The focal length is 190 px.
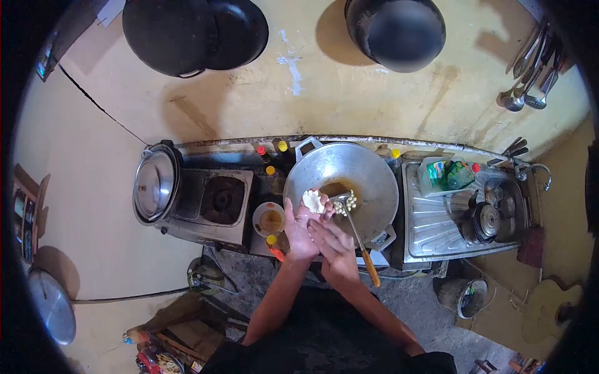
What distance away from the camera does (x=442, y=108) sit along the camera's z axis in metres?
0.447

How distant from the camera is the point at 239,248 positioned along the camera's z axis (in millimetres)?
766

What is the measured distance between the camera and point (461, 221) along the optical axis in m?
0.617

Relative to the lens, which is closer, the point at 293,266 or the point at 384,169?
the point at 293,266

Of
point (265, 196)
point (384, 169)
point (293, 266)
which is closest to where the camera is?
point (293, 266)

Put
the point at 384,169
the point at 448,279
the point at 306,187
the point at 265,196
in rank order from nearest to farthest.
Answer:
the point at 384,169, the point at 306,187, the point at 265,196, the point at 448,279

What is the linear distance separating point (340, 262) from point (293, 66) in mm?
462

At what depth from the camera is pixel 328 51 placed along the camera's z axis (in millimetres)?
356

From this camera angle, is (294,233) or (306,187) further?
(306,187)

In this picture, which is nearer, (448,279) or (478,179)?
(478,179)

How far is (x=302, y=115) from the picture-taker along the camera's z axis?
60.6 cm

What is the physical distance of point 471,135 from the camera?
1.675 ft

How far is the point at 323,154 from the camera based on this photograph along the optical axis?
71.2cm

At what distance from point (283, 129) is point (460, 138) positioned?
69.4 cm

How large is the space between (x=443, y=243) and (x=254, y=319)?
72.6cm

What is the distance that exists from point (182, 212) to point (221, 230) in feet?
0.851

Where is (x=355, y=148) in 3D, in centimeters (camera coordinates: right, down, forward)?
(18.1, -14.8, 69.6)

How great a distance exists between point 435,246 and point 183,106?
109.6 centimetres

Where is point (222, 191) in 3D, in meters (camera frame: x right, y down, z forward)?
(-0.389, 0.015, 0.823)

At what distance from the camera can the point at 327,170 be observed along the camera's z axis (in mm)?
731

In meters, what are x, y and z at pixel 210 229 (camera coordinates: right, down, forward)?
(-0.437, 0.186, 0.770)

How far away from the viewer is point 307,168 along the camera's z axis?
27.92 inches

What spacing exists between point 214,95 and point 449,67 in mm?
685
